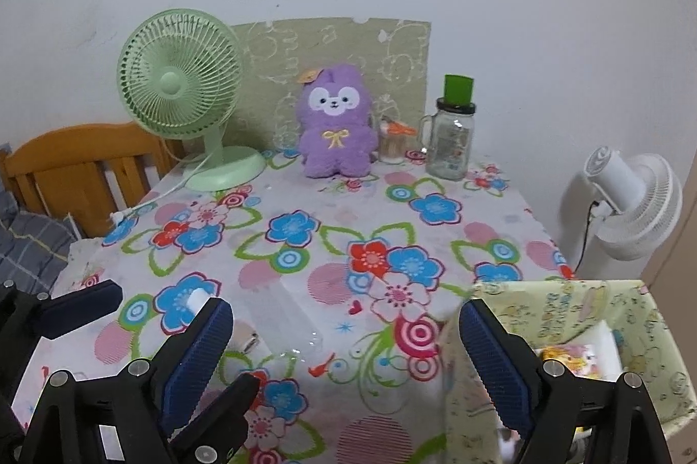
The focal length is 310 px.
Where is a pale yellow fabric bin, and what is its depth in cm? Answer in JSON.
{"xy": [577, 307], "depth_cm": 20.8}
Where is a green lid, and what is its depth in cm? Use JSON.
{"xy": [458, 90], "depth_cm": 47.3}
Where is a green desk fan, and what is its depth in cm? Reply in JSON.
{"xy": [180, 83], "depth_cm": 38.0}
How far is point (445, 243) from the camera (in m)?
0.404
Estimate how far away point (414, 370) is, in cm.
25.7
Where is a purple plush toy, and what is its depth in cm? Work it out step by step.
Location: (335, 123)
Edge pixels: (300, 121), (370, 120)
Span in pixels = √((370 - 300)² + (121 - 120)²) = 70 px
Physical span ≈ 12.7 cm
Depth = focal length · physical span / span in pixels = 310 · 12.7 / 70 = 56.2 cm
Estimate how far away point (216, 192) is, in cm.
53.0
